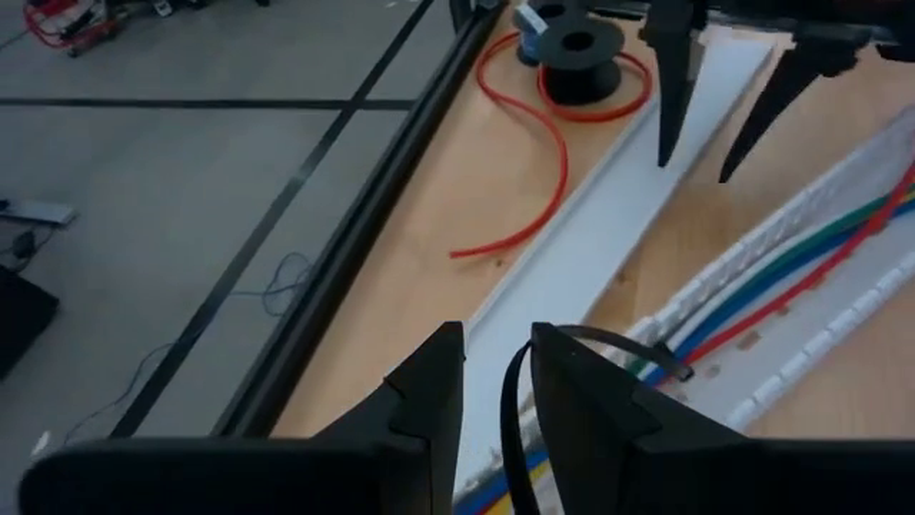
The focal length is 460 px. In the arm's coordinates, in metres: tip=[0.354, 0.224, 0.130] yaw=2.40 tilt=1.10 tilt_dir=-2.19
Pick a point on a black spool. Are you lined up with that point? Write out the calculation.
Black spool: pixel (581, 53)
Spot straight below the gripper: (552, 495)
Error right in the image ≈ 0.063 m
Error up in the image ≈ 0.283 m
Image right, in the arm's axes = (cos(yaw), sin(yaw)) = (cos(2.40), sin(2.40)) = (-0.737, 0.675)
Image up, in the arm's axes = (-sin(yaw), cos(yaw)) = (-0.675, -0.737)
Move = error right × image right + error up × image up = 0.063 × (-0.737, 0.675) + 0.283 × (-0.675, -0.737) = (-0.237, -0.166) m
Target = tip + move = (0.354, 0.224) + (-0.237, -0.166) = (0.117, 0.058) m
Distance to move = √((-0.237)² + (-0.166)²) = 0.289 m
Lined up (within 0.02 m)? 0.289 ≥ 0.02, so no
